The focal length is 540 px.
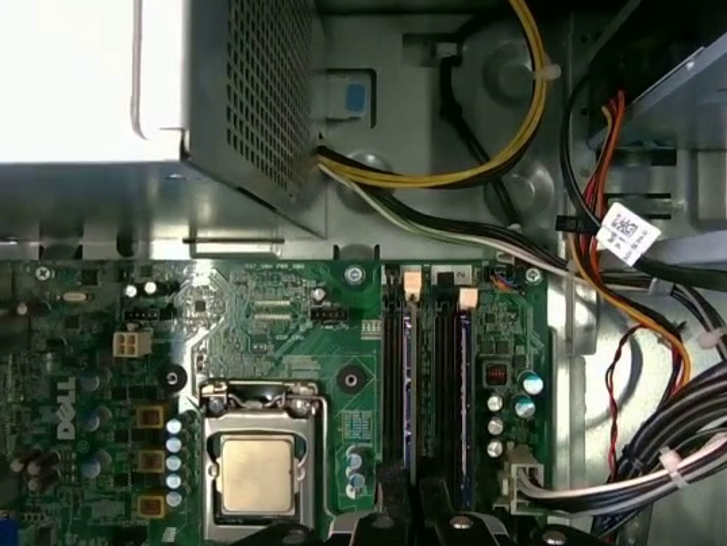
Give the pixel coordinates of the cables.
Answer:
(650,460)

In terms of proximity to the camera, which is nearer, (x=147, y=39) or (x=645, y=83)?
(x=147, y=39)

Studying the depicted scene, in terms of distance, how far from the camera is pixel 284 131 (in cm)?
15.3

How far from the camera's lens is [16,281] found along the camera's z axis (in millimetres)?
229

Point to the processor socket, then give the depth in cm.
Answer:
[254, 473], 21.6 cm

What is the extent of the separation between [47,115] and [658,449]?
6.76 inches

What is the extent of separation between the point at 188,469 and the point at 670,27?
9.13 inches

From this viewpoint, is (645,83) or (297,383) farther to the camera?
(297,383)

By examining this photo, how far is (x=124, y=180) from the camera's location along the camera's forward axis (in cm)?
9.7

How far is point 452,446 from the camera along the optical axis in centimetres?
20.8

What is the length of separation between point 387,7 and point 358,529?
205 mm

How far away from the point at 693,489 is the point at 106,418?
10.00 inches

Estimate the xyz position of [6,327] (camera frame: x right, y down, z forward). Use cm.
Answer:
(-14.9, 2.3, 22.5)

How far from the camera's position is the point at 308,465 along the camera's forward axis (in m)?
0.215

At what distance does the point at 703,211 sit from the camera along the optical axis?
21.9cm

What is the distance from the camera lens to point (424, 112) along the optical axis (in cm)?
23.1

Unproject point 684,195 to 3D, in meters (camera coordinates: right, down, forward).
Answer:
(0.134, -0.033, 0.219)

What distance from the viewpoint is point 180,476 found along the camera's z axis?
21.9 centimetres

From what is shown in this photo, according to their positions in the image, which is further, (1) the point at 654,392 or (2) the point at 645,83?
(1) the point at 654,392
